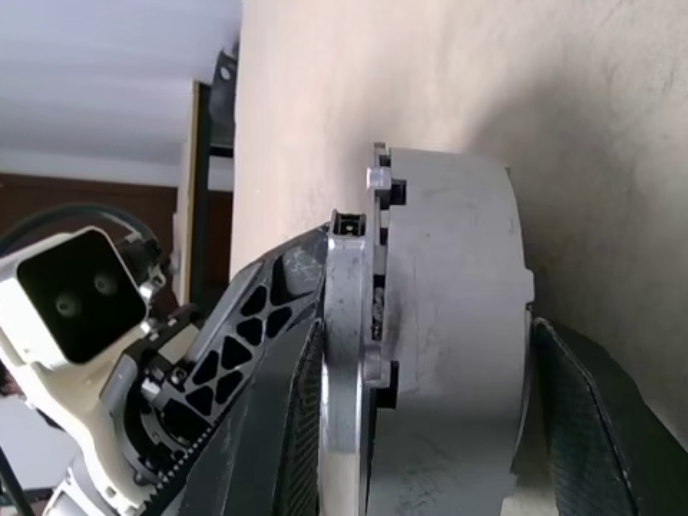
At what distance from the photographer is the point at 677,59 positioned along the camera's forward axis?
9.3 cm

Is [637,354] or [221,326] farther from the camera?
[221,326]

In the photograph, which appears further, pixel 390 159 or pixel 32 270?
pixel 32 270

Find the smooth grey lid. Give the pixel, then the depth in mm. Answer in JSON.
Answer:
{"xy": [449, 327], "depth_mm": 85}

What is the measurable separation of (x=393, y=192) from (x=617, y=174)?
0.043m

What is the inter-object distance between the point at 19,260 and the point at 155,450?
7.1cm

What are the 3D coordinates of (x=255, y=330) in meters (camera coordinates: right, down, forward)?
(-0.025, 0.020, 0.160)

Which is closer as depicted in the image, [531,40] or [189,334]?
[531,40]

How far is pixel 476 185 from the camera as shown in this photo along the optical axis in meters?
0.099

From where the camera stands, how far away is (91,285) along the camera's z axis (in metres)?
0.176

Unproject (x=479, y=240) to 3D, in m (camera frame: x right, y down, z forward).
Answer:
(0.022, -0.003, 0.092)

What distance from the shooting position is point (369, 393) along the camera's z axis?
86mm

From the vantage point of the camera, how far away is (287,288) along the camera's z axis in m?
0.153

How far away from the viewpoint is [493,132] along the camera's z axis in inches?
5.81

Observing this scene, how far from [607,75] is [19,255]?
0.553ft

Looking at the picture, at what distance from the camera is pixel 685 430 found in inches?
3.44

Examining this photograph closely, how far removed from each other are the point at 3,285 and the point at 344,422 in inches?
4.60

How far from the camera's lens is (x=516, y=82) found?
0.452 ft
